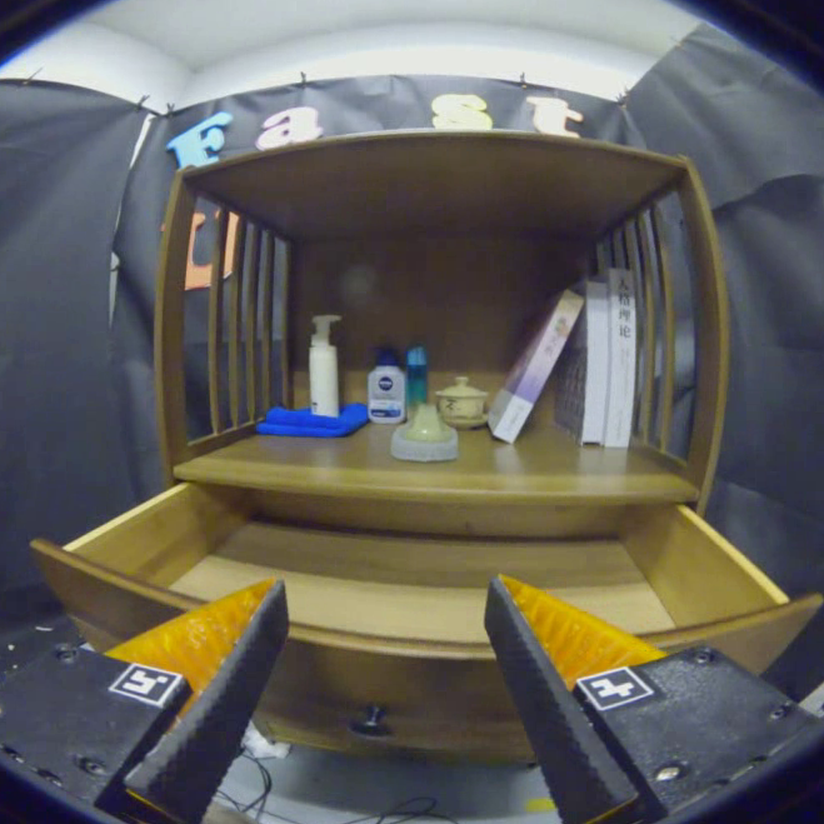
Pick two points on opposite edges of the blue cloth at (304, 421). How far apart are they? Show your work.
Physical span ≈ 16.3 cm
Edge pixels: (257, 424), (366, 419)
Span in pixels = √((366 − 257)² + (424 − 419)²) = 109 px
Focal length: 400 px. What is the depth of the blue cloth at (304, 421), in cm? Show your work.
Depth = focal length × physical span ÷ span in pixels = 400 × 16.3 ÷ 109 = 59.8 cm
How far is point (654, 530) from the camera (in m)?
0.333
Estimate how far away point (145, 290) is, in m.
0.974
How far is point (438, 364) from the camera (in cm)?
66.3
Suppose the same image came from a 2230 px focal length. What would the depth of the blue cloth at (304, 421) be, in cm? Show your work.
Depth = focal length × physical span ÷ span in pixels = 2230 × 16.3 ÷ 109 = 333.5 cm
